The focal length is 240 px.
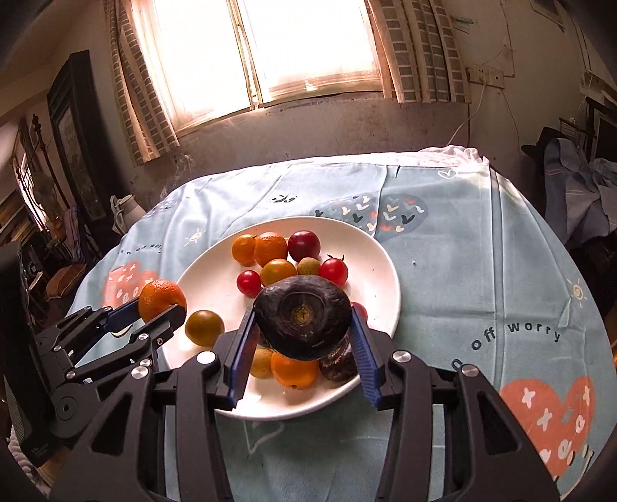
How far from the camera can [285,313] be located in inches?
4.28

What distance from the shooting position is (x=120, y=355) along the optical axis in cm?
9.7

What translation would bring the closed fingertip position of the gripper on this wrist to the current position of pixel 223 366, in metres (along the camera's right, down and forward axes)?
(-0.030, 0.004, -0.056)

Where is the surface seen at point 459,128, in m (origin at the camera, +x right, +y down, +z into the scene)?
(0.604, -0.484, 0.690)

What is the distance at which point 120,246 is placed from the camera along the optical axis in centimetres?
46.0

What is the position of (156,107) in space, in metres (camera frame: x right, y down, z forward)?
(-0.724, -0.702, 0.823)

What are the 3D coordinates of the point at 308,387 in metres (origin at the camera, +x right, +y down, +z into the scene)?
(0.002, 0.109, 0.169)

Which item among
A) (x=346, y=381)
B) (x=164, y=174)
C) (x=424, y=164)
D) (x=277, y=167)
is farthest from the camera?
(x=164, y=174)

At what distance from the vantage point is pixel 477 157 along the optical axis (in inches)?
16.06

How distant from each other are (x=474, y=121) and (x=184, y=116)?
1411 millimetres

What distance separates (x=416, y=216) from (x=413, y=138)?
31.02 inches

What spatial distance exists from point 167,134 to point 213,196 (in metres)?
0.744

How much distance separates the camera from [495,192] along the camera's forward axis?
0.928 feet

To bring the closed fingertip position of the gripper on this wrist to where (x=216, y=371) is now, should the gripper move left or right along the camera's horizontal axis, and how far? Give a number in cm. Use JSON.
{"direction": "left", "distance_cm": 3.2}

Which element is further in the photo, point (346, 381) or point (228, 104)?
point (228, 104)

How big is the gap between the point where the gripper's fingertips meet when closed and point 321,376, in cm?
8.0

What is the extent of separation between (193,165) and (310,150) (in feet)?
1.939

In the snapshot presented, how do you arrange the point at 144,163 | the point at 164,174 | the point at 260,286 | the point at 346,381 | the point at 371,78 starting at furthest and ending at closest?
1. the point at 164,174
2. the point at 144,163
3. the point at 371,78
4. the point at 260,286
5. the point at 346,381

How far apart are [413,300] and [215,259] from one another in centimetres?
25.0

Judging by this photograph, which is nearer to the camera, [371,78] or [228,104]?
[371,78]

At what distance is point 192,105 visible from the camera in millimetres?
965

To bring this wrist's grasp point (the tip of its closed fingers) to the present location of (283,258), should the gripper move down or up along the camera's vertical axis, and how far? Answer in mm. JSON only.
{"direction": "up", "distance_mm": 28}

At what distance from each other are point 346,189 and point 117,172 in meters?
1.617

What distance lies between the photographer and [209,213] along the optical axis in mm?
451

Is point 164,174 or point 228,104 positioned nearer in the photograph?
point 228,104

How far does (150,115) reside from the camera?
2.774 feet

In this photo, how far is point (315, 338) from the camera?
10.3cm
